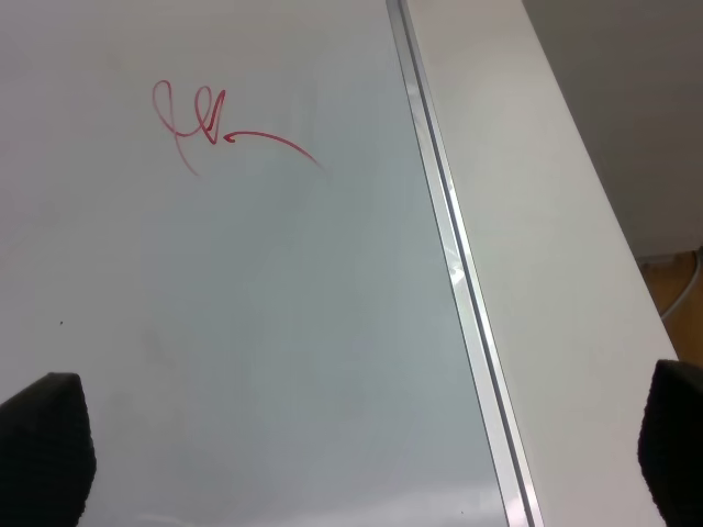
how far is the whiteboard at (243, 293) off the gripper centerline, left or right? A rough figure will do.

Left: 74 millimeters.

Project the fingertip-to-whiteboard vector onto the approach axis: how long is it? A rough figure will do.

303 millimeters.

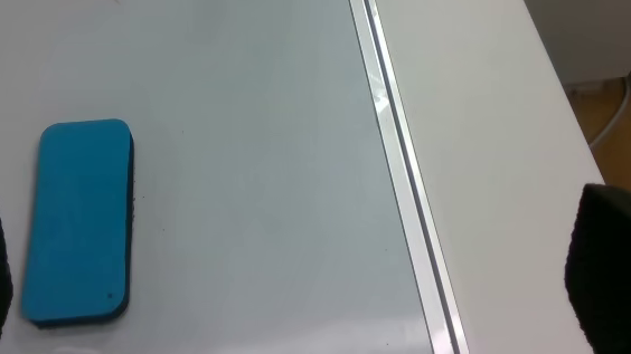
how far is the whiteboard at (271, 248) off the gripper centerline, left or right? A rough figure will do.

Left: 3 millimeters.

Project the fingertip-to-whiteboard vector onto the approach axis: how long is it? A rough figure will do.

225 millimeters.

